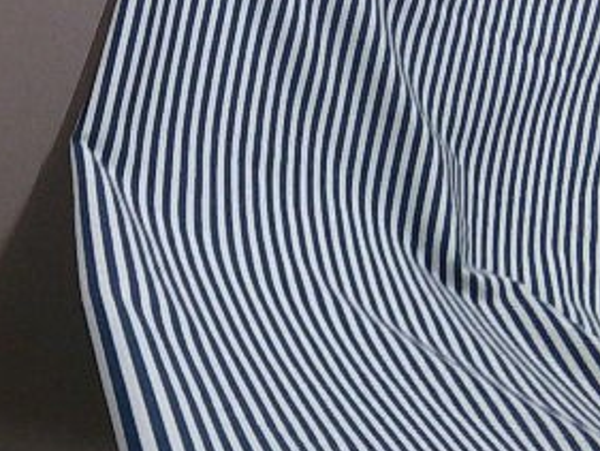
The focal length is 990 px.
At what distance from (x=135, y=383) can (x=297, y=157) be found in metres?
0.158

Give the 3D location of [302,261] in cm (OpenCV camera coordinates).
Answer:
(0.1, 1.4, 38.3)

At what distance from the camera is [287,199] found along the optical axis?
1.275ft

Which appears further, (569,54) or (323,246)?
(569,54)

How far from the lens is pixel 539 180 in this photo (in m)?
0.463

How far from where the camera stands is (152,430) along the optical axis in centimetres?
24.3

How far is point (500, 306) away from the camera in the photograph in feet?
1.409

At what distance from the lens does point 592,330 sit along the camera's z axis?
1.485 ft

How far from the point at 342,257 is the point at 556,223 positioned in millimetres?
119

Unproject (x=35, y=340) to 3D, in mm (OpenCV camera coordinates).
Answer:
(-97, 43, 356)

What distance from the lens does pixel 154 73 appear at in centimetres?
38.4

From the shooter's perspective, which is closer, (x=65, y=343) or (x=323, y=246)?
(x=65, y=343)

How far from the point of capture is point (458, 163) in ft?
1.446

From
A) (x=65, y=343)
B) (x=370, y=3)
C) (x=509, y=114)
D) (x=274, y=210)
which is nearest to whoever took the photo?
(x=65, y=343)

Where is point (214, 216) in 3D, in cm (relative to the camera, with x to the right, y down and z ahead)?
(-3.2, -0.3, 37.2)

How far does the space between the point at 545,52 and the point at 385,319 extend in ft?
0.507

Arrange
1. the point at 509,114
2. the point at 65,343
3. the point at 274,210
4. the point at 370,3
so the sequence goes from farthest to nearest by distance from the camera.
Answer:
the point at 509,114 → the point at 370,3 → the point at 274,210 → the point at 65,343

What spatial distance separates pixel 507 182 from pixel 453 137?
0.032 m

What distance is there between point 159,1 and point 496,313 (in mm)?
188

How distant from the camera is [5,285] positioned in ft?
1.161

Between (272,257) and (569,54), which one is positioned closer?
(272,257)

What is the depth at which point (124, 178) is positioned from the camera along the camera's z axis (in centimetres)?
36.9

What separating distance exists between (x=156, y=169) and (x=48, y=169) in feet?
0.135
